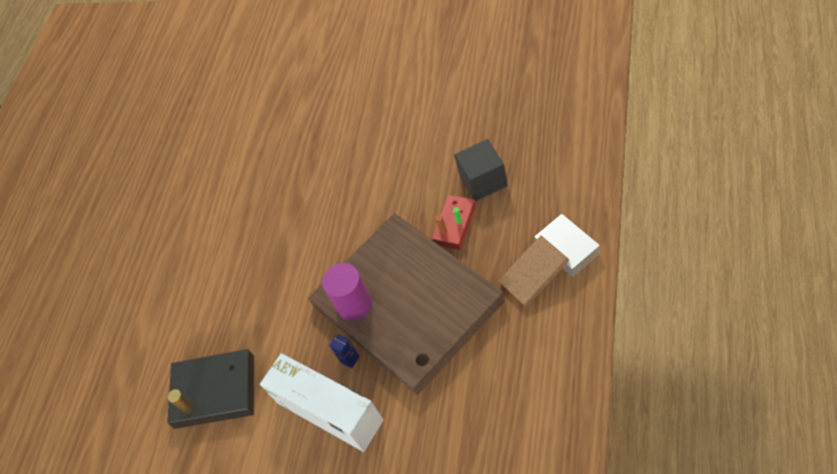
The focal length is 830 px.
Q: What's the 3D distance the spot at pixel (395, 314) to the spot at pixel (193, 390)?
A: About 27.7 cm
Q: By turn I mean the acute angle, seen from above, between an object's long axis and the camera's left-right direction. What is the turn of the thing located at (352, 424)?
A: About 31°
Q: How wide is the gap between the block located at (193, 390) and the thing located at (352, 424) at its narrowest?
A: About 3.2 cm
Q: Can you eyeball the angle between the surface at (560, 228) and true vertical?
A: About 90°
